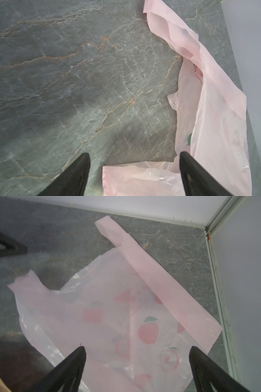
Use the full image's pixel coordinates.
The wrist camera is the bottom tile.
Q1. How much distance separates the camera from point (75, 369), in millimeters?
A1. Approximately 87 mm.

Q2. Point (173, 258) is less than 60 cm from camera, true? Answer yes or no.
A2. Yes

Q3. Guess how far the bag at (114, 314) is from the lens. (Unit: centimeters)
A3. 29 cm.

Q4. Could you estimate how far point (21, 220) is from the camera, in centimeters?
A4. Its depth is about 37 cm.

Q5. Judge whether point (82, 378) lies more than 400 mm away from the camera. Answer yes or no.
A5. No

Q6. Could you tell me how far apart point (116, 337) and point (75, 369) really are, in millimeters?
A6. Roughly 194 mm.

